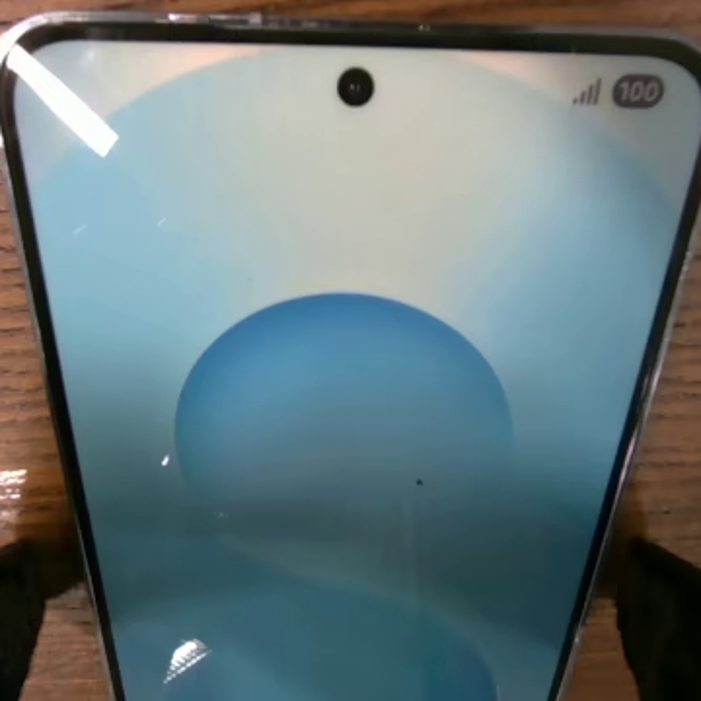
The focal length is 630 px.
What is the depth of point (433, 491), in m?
0.084
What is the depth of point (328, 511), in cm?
8.5
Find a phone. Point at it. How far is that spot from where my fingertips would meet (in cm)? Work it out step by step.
Where the fingertips would meet: pixel (331, 576), depth ~ 9.5 cm
Phone: pixel (361, 215), depth ~ 6.7 cm
Ahead = object depth - fingertip depth = 6.7 - 9.5 = -2.8 cm
Right of the fingertips ~ 0.3 cm
Down from the fingertips ~ -4.8 cm
Straight-line distance = sqrt(ahead**2 + right**2 + down**2) = sqrt((-2.8)**2 + 0.3**2 + (-4.8)**2) = 5.6 cm
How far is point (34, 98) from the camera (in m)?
0.061
